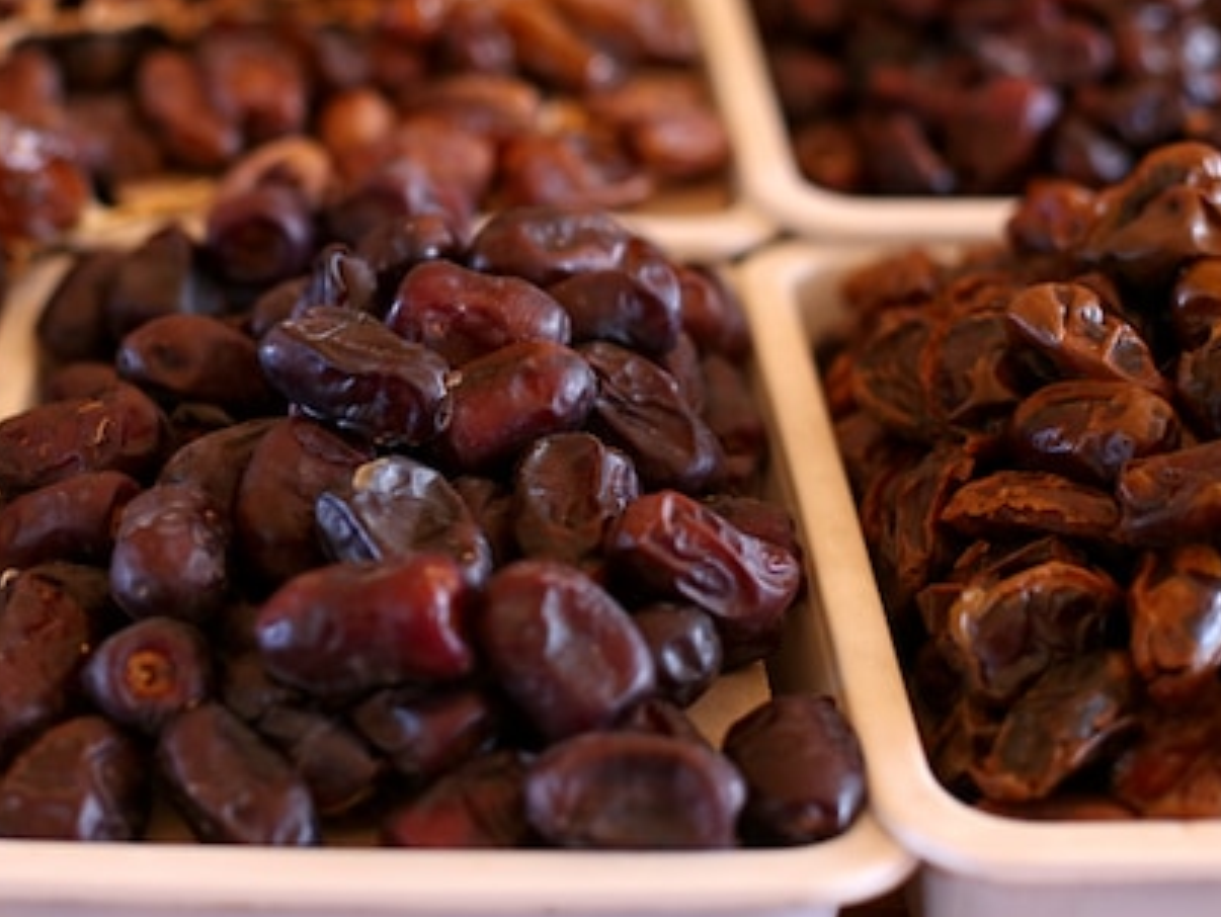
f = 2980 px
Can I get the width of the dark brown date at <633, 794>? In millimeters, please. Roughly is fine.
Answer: Approx. 19 millimeters
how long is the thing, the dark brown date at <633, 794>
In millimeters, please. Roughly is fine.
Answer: Approx. 35 millimeters
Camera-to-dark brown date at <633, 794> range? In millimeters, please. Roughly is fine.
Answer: Approx. 479 millimeters
